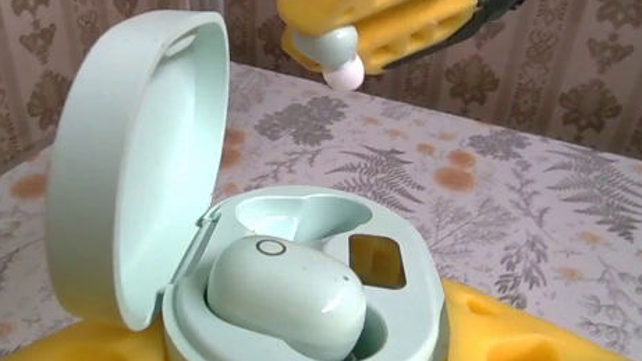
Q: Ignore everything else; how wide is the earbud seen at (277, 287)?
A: 0.5 inches.
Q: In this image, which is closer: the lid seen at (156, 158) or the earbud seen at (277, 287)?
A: The earbud.
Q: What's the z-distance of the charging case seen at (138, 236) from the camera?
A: 3.1 inches.
